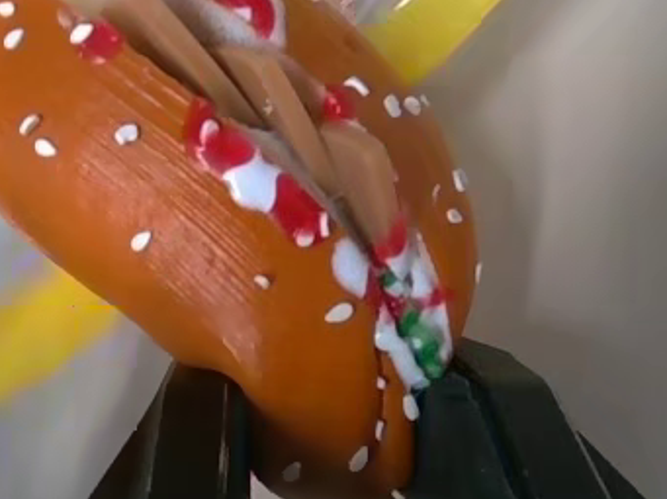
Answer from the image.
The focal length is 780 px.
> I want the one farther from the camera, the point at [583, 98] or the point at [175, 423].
The point at [583, 98]
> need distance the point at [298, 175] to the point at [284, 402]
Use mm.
About 22 millimeters
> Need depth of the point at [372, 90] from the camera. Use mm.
About 86 millimeters
